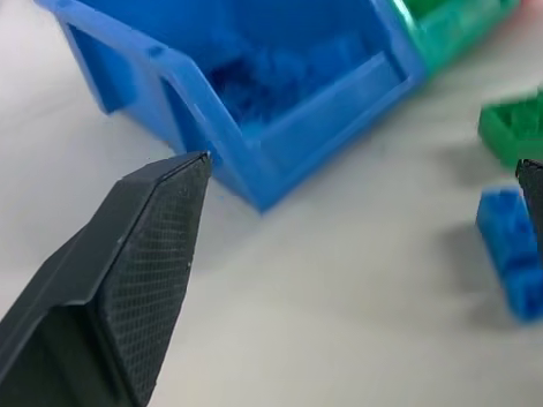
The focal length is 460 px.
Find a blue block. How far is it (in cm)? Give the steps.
Position in the image: (518, 251)
Opposite edges: (493, 189), (538, 318)
Size in the image = sqrt((538 - 493)^2 + (318 - 189)^2) = 137 px
Physical size ≈ 5.3 cm
Depth = focal length * physical size / size in the image = 460 * 5.3 / 137 = 17.8 cm
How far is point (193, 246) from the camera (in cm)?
8.9
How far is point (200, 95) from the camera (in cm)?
17.9
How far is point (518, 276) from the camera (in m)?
0.167
